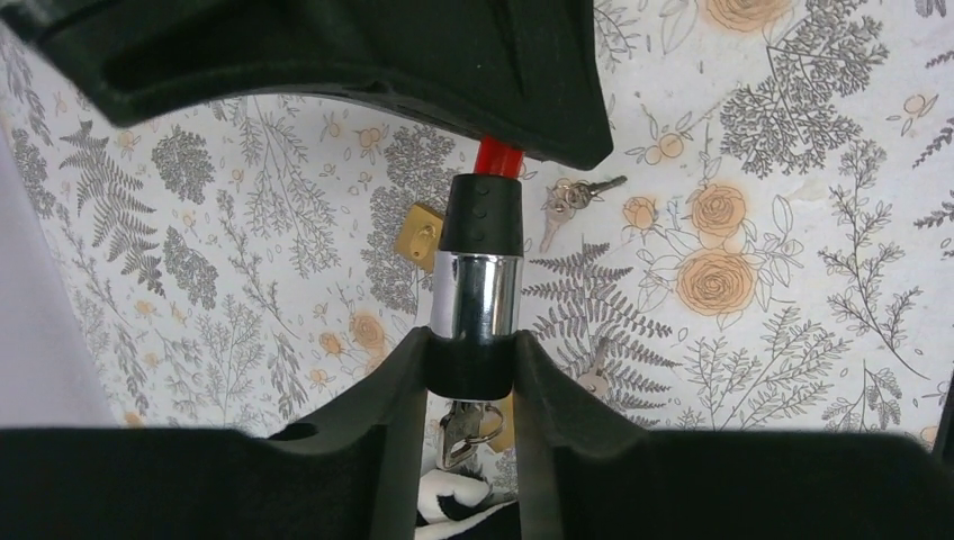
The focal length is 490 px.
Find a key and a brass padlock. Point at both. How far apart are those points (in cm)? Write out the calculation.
Key: pixel (584, 191), depth ≈ 27.5 cm
Brass padlock: pixel (419, 236), depth ≈ 30.8 cm
Difference in the image plane ≈ 10.1 cm
Depth difference = 30.8 - 27.5 = 3.3 cm
Straight-line distance = √(difference in the image plane² + depth difference²) = √(10.1² + 3.3²) = 10.6 cm
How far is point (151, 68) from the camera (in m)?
0.06
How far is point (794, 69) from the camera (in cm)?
22.5
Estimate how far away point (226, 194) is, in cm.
36.7
